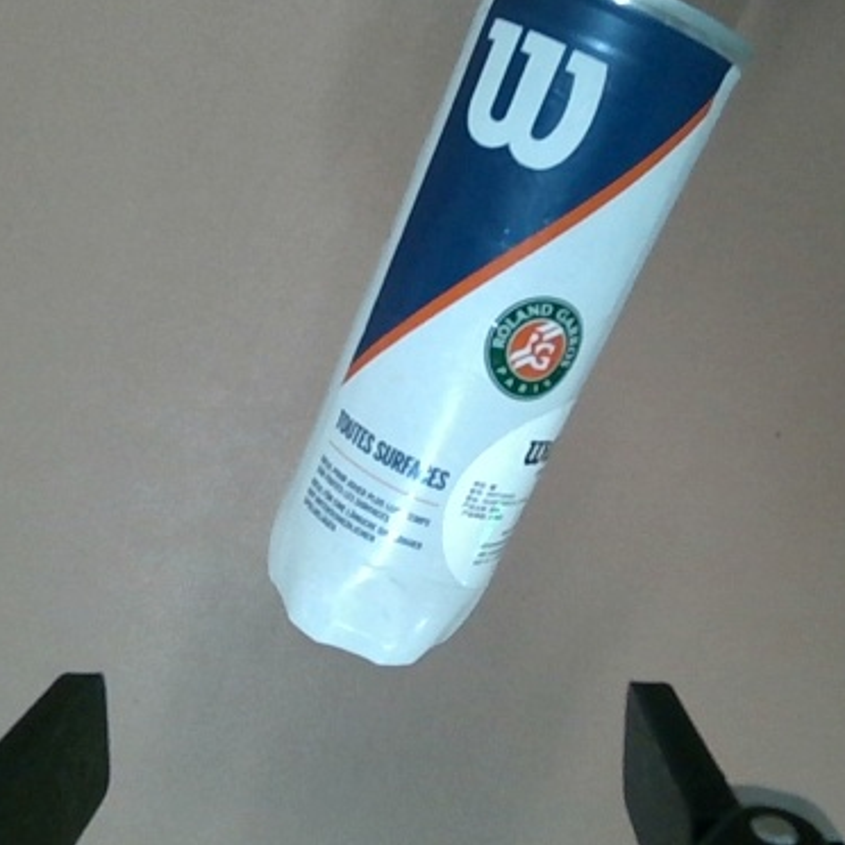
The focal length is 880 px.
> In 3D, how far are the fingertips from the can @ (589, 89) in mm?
approx. 157 millimetres
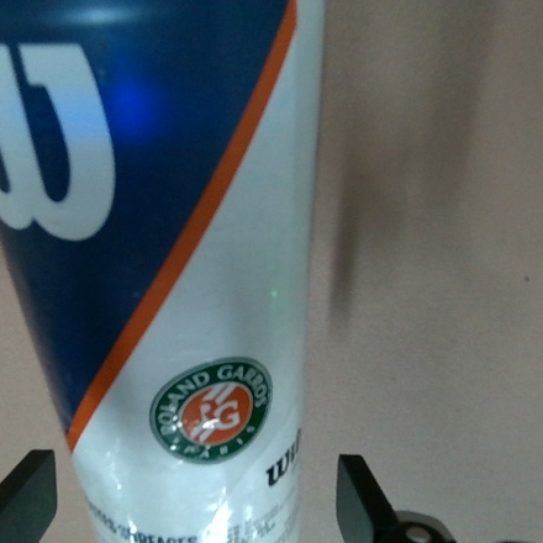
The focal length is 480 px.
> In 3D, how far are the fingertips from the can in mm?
approx. 129 millimetres
